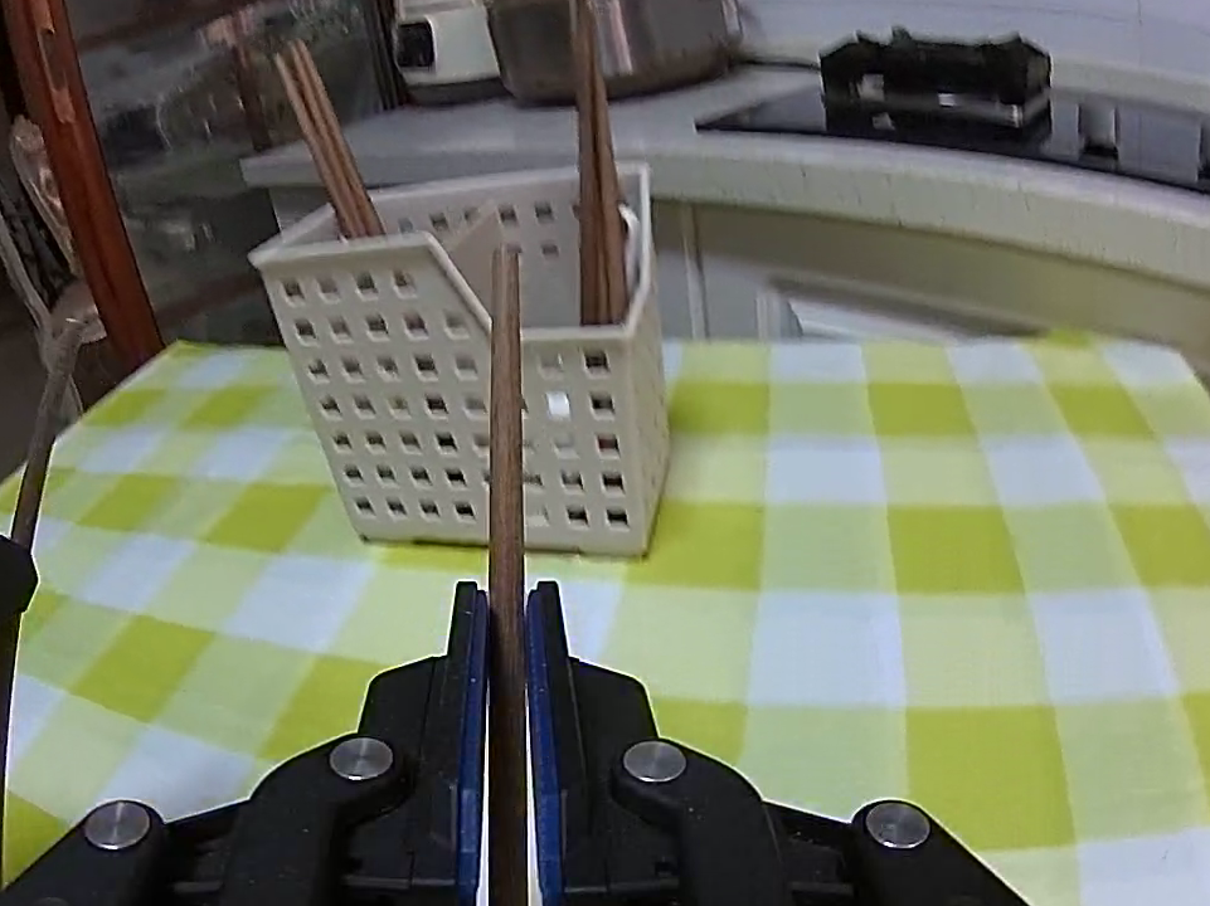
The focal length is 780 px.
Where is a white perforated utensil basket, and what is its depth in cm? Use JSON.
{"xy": [383, 318], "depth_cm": 29.6}
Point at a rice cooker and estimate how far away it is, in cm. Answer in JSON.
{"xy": [446, 57], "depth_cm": 107.8}
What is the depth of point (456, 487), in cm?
33.3
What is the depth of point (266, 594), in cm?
34.7
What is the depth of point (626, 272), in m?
0.316
